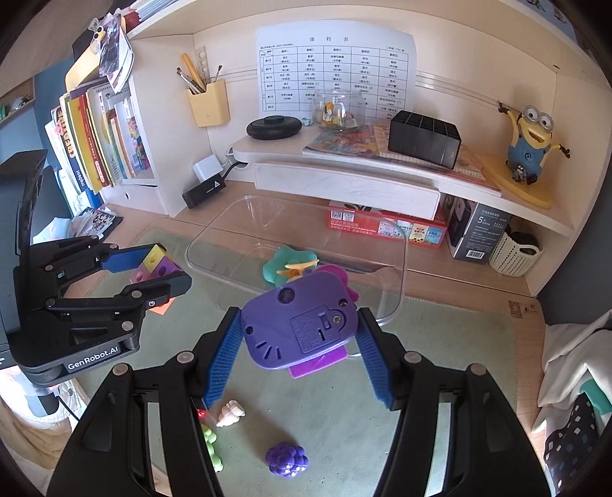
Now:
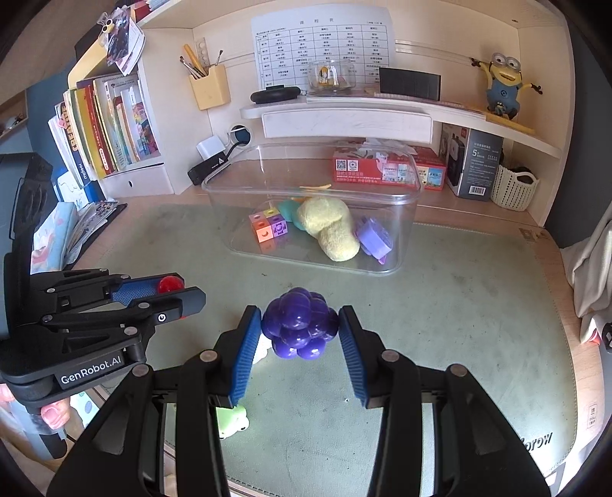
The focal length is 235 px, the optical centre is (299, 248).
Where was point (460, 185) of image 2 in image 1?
[458, 248]
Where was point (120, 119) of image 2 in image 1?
[114, 134]
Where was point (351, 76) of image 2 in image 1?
[361, 109]
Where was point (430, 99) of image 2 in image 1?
[443, 166]
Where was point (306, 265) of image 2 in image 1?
hidden
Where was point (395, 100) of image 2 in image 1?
[402, 167]
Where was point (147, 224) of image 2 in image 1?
hidden
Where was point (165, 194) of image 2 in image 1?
[160, 213]
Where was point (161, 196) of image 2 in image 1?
[156, 215]
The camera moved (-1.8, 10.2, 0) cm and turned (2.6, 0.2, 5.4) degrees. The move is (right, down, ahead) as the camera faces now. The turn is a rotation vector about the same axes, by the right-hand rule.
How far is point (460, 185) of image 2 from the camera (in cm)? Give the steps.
In image 1: (458, 248)
Lens distortion: too large to triangulate
Depth by eye: about 33.4 cm
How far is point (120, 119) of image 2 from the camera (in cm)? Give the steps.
In image 1: (114, 134)
Lens distortion: too large to triangulate
Depth by eye: about 36.2 cm
